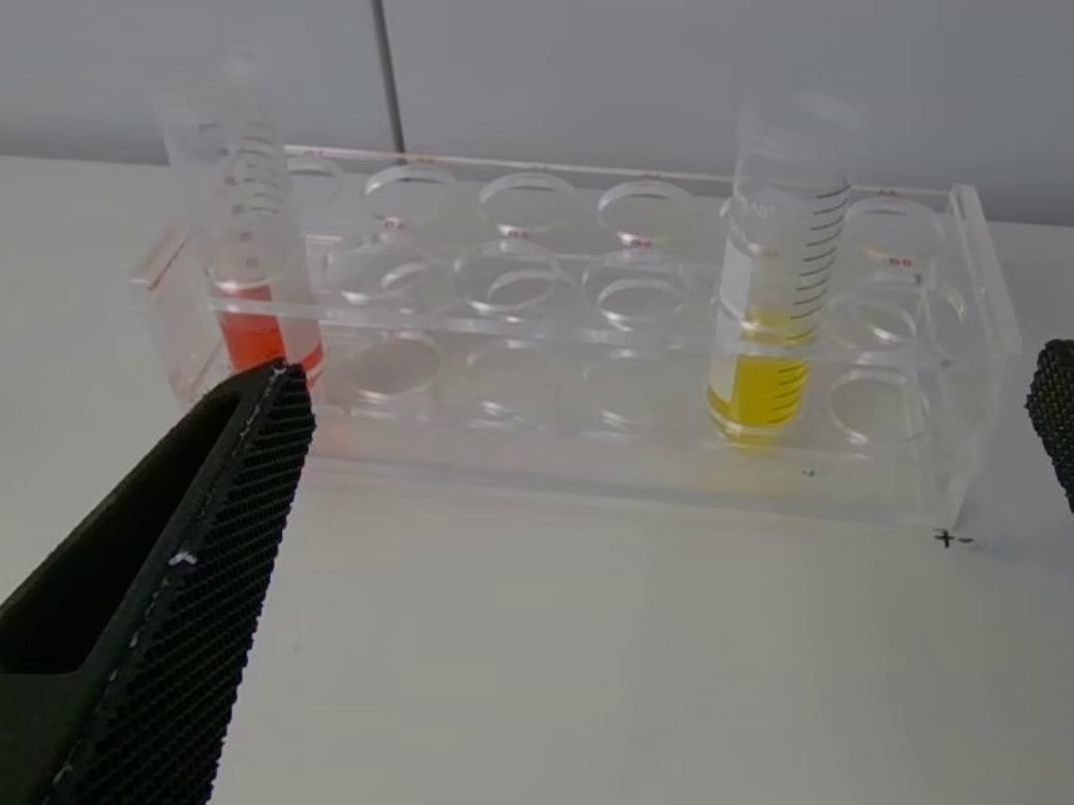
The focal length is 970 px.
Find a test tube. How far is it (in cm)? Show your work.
Position in the image: (217, 107)
Edge pixels: (190, 233), (295, 211)
Size in the image = √((295 - 190)² + (233 - 211)²) = 107 px
Actual size ≈ 2.9 cm
Distance = focal length × actual size / size in the image = 970 × 2.9 / 107 = 26.3 cm
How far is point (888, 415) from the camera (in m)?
0.304
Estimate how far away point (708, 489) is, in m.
0.301
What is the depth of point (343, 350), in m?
0.304
